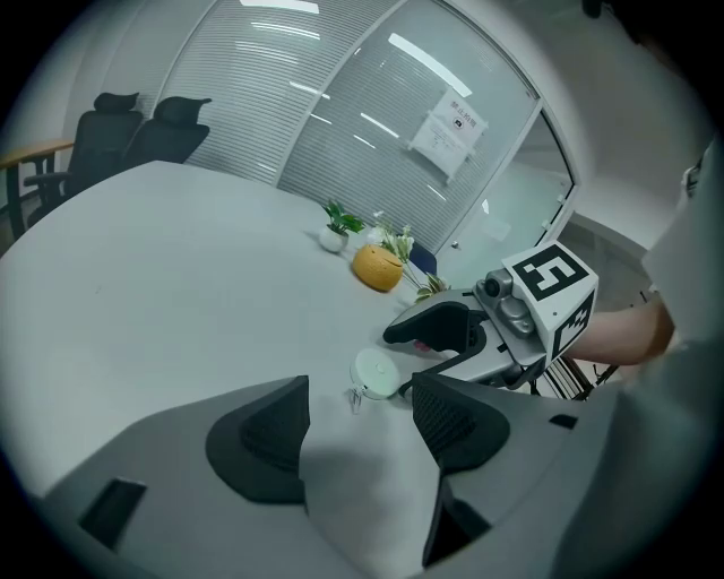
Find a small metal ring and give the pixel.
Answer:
[353,395]

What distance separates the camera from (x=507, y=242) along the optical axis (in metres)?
1.39

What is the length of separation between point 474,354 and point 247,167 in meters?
1.20

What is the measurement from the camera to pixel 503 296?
12.9 cm

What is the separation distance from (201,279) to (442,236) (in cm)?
125.1

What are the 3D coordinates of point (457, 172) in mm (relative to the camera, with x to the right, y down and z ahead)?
(587, -728, 838)

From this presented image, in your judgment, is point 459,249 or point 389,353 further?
point 459,249

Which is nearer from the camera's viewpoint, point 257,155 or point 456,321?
point 456,321

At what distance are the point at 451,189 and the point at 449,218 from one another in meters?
0.19

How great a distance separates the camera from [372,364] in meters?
0.17

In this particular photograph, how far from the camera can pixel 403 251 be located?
46.6 centimetres

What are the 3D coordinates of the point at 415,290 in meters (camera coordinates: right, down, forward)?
(0.152, -0.004, 0.462)

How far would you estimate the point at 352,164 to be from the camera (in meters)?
0.80

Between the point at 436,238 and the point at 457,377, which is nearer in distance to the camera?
the point at 457,377

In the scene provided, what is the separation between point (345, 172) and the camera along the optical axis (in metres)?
0.82

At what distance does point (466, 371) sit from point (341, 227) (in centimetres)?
32.2

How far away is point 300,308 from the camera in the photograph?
7.26 inches

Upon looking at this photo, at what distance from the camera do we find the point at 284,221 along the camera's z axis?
0.36 metres
